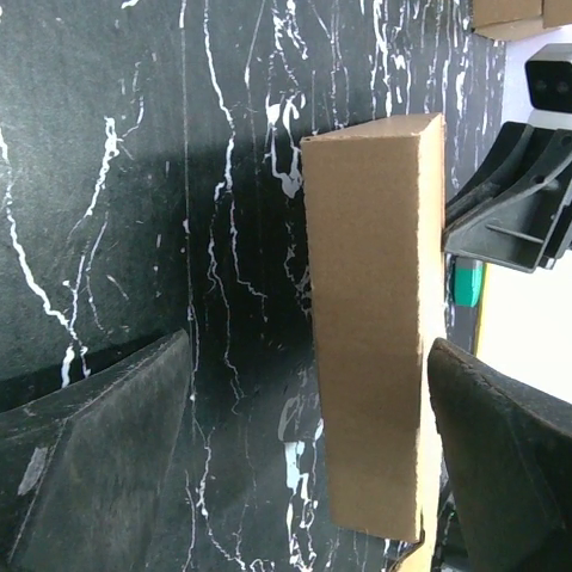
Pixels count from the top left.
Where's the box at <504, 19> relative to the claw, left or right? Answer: right
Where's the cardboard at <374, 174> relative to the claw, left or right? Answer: right
